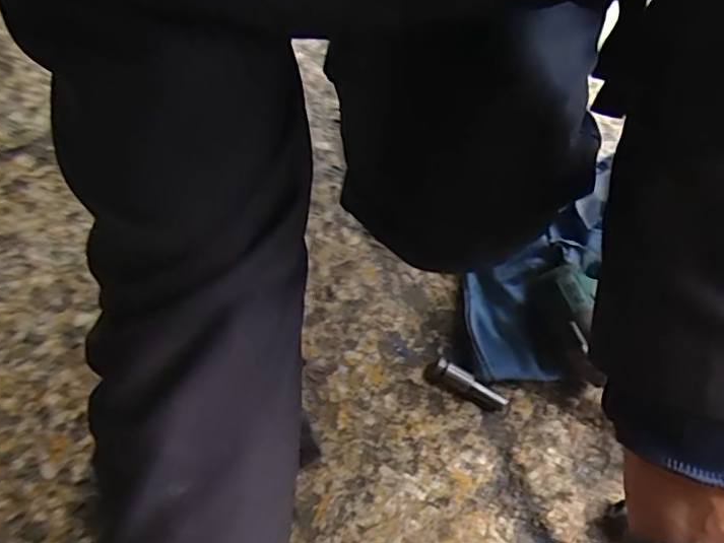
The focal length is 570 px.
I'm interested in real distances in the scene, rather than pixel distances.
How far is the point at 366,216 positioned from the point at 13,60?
0.644 metres

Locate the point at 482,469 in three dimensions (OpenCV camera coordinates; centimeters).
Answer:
(11.8, 19.4, 56.0)

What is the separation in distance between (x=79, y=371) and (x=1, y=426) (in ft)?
0.280

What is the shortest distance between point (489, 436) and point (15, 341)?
1.615 ft

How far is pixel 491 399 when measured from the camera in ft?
1.880

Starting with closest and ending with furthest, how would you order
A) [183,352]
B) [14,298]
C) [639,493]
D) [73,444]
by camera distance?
[183,352], [639,493], [73,444], [14,298]

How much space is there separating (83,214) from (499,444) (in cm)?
51.9

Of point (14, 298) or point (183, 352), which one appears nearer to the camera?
point (183, 352)

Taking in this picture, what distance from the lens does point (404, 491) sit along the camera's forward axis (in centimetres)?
54.4

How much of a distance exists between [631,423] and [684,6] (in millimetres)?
200

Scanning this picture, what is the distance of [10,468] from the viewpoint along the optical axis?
522 mm

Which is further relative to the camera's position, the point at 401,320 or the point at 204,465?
the point at 401,320

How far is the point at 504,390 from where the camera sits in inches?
23.27

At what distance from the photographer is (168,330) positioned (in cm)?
24.0

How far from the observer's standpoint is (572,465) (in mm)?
566

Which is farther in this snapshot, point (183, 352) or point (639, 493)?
point (639, 493)

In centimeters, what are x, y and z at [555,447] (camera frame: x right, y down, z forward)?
(19.4, 17.6, 57.2)

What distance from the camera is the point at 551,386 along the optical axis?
602 mm

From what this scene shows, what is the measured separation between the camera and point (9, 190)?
0.645 m

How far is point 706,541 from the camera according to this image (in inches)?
10.49

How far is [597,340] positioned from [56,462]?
489 mm

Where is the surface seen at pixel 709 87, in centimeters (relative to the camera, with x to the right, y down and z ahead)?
(15.5, -8.2, 25.6)

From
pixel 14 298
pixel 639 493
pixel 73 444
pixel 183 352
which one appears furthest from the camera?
pixel 14 298
